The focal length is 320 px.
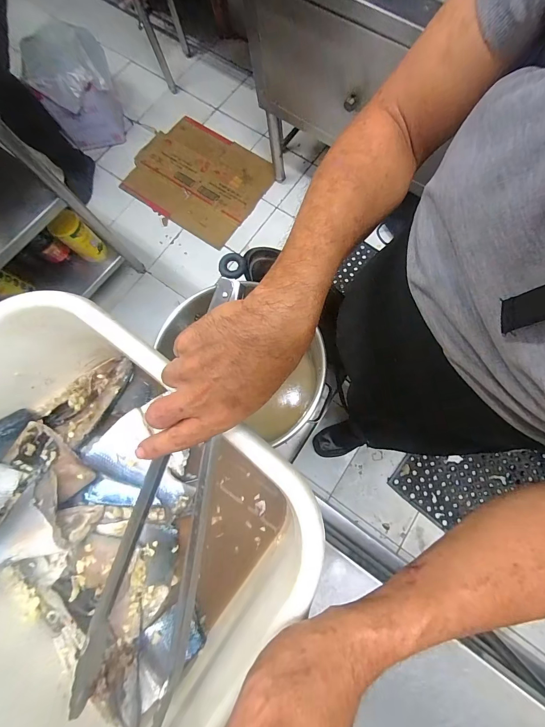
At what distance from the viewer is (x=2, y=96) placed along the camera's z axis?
3.982ft

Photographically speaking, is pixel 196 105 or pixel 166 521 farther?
pixel 196 105

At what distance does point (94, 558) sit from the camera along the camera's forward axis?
1.320 feet

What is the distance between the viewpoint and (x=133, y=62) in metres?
1.597

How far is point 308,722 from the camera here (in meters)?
0.206

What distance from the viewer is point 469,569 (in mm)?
260

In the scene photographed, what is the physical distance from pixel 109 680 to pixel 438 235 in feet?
1.802

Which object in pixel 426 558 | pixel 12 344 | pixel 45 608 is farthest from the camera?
pixel 45 608

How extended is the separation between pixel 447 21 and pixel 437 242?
155 millimetres

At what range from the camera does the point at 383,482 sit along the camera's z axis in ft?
4.047

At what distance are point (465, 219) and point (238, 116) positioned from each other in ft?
5.809

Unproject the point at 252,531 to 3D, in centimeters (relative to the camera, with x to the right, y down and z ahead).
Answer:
(-2.0, 20.2, 42.7)

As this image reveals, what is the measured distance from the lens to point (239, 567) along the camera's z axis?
1.392ft

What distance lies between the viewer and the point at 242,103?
154.2 centimetres

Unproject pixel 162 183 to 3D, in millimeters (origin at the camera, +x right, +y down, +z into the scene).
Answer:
(-502, -861, 1511)

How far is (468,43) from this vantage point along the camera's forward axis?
0.642 ft

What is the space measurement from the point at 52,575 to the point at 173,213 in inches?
56.87

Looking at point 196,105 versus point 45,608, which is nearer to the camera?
point 45,608

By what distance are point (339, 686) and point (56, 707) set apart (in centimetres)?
30.7

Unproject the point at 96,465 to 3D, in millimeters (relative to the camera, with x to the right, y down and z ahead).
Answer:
(-208, 117, 429)

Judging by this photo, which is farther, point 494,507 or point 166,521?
point 166,521

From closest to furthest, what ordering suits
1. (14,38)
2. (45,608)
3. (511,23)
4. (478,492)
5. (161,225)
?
(511,23), (45,608), (478,492), (161,225), (14,38)

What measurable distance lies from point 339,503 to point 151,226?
1424 mm
